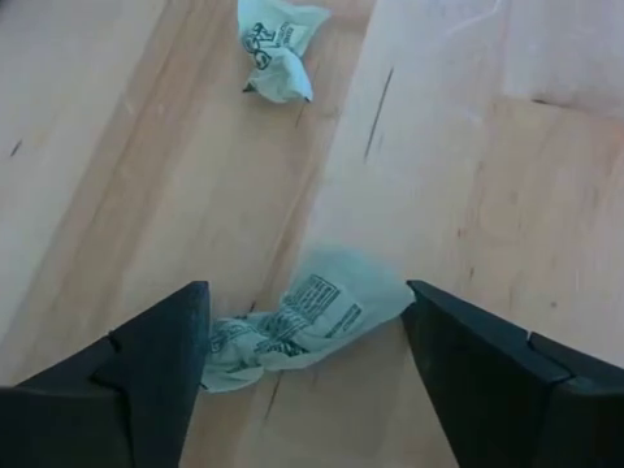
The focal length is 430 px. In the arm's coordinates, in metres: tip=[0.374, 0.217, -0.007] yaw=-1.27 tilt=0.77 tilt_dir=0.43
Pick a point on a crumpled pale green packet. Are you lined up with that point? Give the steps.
Crumpled pale green packet: pixel (299, 329)
Going straight down, the gripper lands at: (318, 303)
Gap right in the picture ≈ -0.005 m
Gap up in the picture ≈ -0.008 m
Picture right, in the arm's axes = (cos(yaw), sin(yaw)) = (cos(-1.27), sin(-1.27)) = (0.296, -0.955)
Picture up, in the arm's axes = (-sin(yaw), cos(yaw)) = (0.955, 0.296)
Move = gap right × picture right + gap up × picture up = -0.005 × (0.296, -0.955) + (-0.008) × (0.955, 0.296) = (-0.009, 0.002) m
Goal = tip + move = (0.374, 0.217) + (-0.009, 0.002) = (0.365, 0.219) m
Length of the move = √((-0.009)² + 0.002²) = 0.009 m
Lined up (within 0.02 m)? 0.009 < 0.02, so yes
